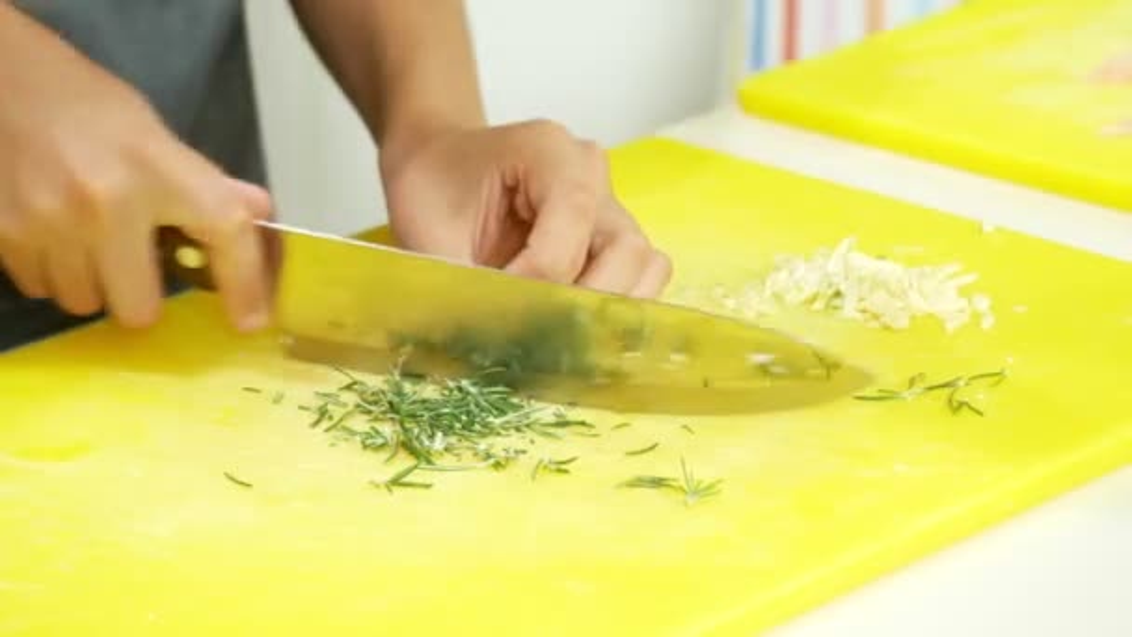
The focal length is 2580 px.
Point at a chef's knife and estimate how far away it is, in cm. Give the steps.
Position in the image: (520, 334)
Edge pixels: (168, 267), (855, 390)
Apparent span = sqrt((855 - 168)^2 + (390 - 267)^2) = 698 px
True span ≈ 24.5 cm
Depth = focal length * true span / apparent span = 2580 * 24.5 / 698 = 90.6 cm
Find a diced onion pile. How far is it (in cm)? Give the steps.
Position in the image: (864, 289)
Edge pixels: (717, 291), (989, 298)
Apparent span = sqrt((989 - 717)^2 + (298 - 291)^2) = 272 px
True span ≈ 10.0 cm
Depth = focal length * true span / apparent span = 2580 * 10.0 / 272 = 94.9 cm
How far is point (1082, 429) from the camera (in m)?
0.86
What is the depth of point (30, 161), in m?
0.89
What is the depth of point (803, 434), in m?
0.86
